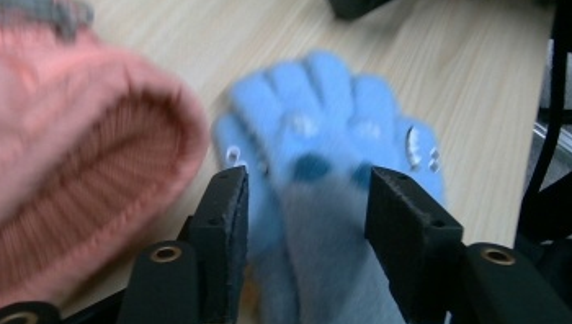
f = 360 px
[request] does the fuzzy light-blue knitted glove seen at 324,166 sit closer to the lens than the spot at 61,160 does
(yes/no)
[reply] no
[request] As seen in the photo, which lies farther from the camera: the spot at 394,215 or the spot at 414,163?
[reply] the spot at 414,163
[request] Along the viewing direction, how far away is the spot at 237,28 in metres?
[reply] 0.177 m
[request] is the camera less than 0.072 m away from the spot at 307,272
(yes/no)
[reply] no
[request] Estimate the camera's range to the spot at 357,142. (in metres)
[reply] 0.140 m
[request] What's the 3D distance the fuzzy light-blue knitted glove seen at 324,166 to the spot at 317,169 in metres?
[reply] 0.003 m
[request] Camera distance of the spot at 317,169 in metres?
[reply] 0.123 m
